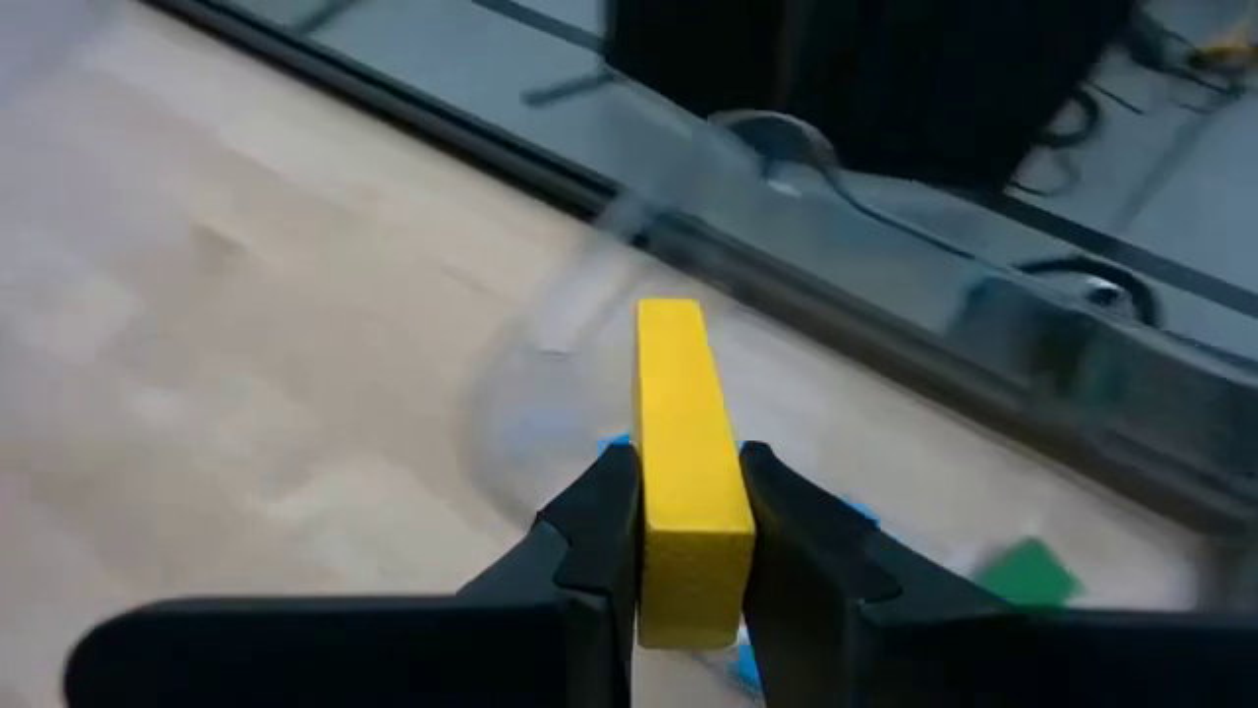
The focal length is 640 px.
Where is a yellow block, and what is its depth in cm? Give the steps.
Position in the image: (681, 425)
Edge pixels: (642, 475), (742, 472)
Size in pixels = sqrt((742 - 642)**2 + (475 - 472)**2) = 100 px
Physical size ~ 1.5 cm
Depth = focal length * physical size / size in pixels = 640 * 1.5 / 100 = 9.6 cm
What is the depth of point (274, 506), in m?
0.27
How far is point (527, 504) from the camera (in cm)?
26.6
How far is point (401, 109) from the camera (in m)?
0.36
